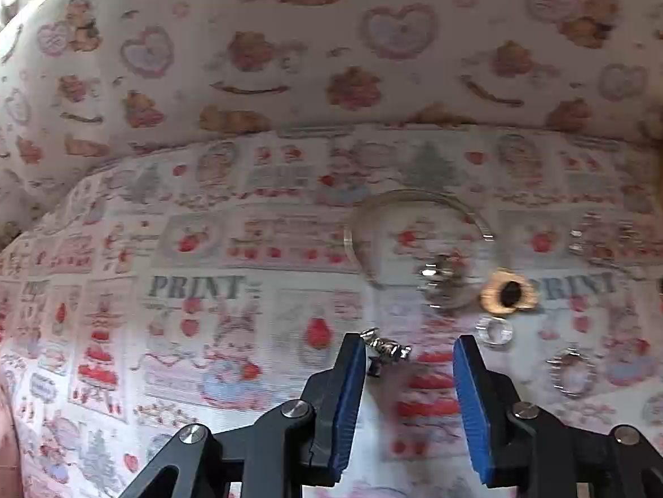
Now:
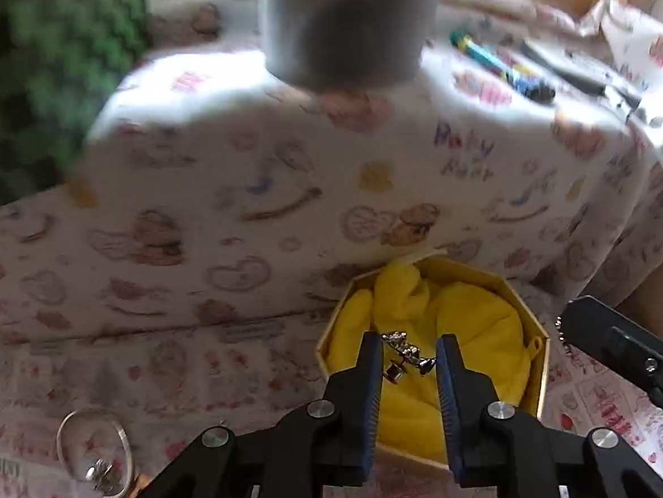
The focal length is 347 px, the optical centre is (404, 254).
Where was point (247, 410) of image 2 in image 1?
[610, 206]
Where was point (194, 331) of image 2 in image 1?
[539, 131]
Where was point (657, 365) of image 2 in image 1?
on the gripper
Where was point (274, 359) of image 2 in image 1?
[618, 169]
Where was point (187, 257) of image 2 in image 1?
[604, 44]
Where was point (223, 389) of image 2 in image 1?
[584, 185]
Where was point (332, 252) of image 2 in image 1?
out of view
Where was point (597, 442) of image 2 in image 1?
on the gripper
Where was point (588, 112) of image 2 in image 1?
out of view
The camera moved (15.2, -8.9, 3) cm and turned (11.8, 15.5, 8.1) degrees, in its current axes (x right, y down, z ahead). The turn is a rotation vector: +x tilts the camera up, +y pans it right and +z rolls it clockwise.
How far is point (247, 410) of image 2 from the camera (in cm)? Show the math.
In image 1: (610, 206)
Lens distortion: too large to triangulate
Depth ≈ 16.7 cm
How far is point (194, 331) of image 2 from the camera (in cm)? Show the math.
In image 1: (539, 131)
Lens distortion: too large to triangulate
Depth ≈ 18.8 cm
